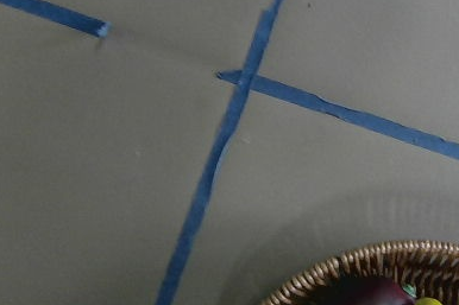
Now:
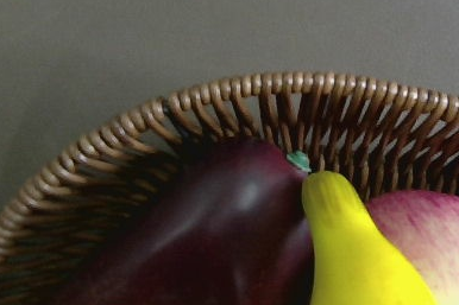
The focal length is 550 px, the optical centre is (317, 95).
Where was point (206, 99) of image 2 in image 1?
[361, 256]
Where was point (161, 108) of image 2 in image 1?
[337, 261]
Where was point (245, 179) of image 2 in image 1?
[382, 303]
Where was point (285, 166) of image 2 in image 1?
[403, 294]
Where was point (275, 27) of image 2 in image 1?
[384, 204]
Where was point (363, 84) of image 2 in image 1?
[445, 247]
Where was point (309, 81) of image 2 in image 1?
[416, 245]
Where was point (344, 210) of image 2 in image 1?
out of view
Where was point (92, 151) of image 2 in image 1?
[299, 285]
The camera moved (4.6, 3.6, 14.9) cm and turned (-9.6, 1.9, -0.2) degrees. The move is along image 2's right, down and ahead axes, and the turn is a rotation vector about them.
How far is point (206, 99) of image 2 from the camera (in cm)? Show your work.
Match in image 1: (361, 256)
Lens distortion: small
Without the rotation = (361, 256) rotated by (9.6, -1.9, 0.2) degrees = (341, 160)
Disparity in x = 341 - 206 = 135 px
Pixels from centre = 341 - 317 = 24 px
Depth = (focal length * move right - pixels from centre * move ahead) / disparity = (550 * 4.6 - 24 * 14.9) / 135 = (2530 - 357.6) / 135 = 2172.4 / 135 = 16.1 cm
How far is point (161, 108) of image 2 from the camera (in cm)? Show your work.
Match in image 1: (337, 261)
Lens distortion: small
Without the rotation = (337, 261) rotated by (9.6, -1.9, 0.2) degrees = (318, 164)
Disparity in x = 318 - 161 = 157 px
Pixels from centre = 318 - 317 = 1 px
Depth = (focal length * move right - pixels from centre * move ahead) / disparity = (550 * 4.6 - 1 * 14.9) / 157 = (2530 - 14.9) / 157 = 2515.1 / 157 = 16.0 cm
